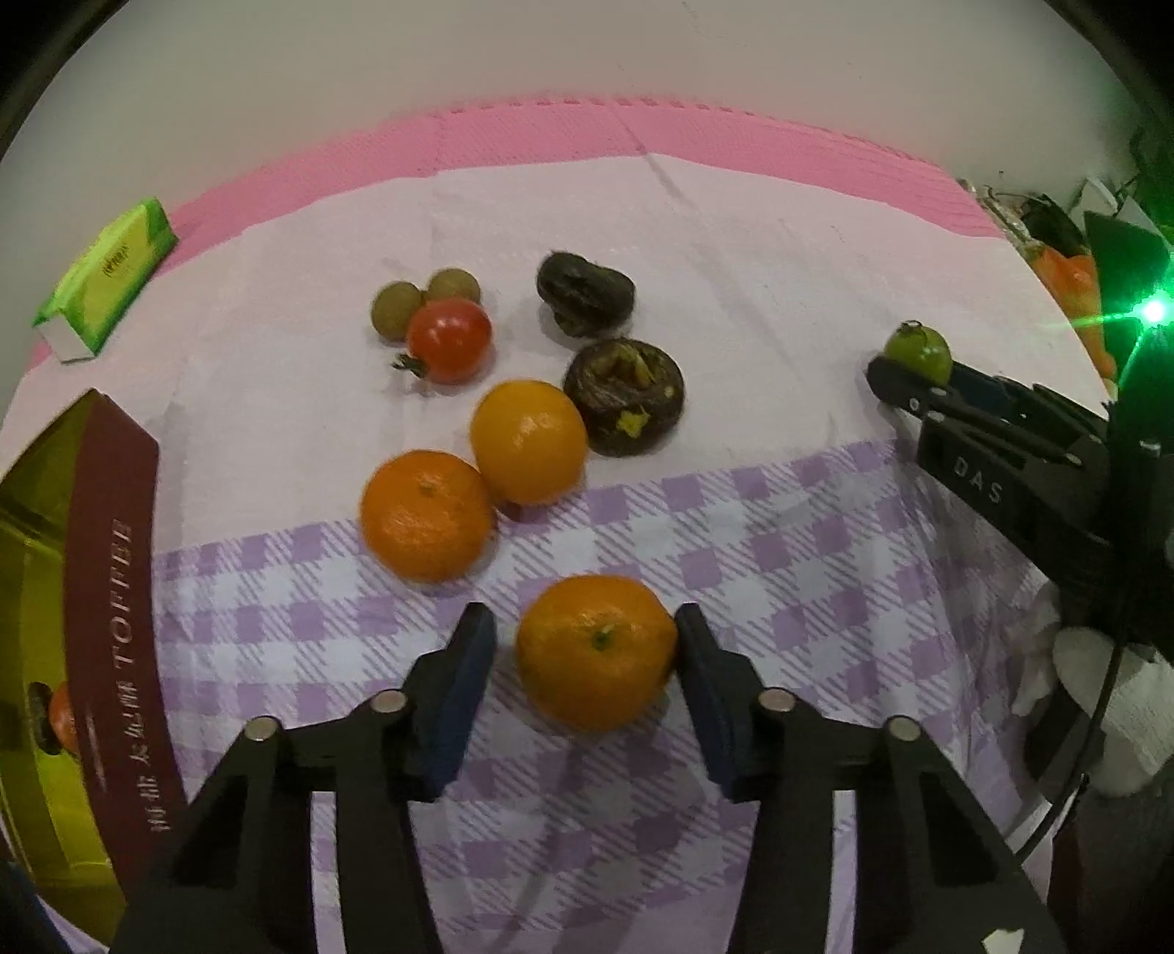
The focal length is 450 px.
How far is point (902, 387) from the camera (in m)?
0.148
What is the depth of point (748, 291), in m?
0.190
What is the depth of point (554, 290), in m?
0.150
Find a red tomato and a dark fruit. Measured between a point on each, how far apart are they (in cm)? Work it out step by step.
Red tomato: pixel (450, 332), depth ≈ 14.3 cm
Dark fruit: pixel (625, 389), depth ≈ 13.8 cm
Gap across the image ≈ 6.3 cm
Depth gap = 14.3 - 13.8 = 0.5 cm
Straight-line distance = √(gap across the image² + depth gap²) = √(6.3² + 0.5²) = 6.3 cm
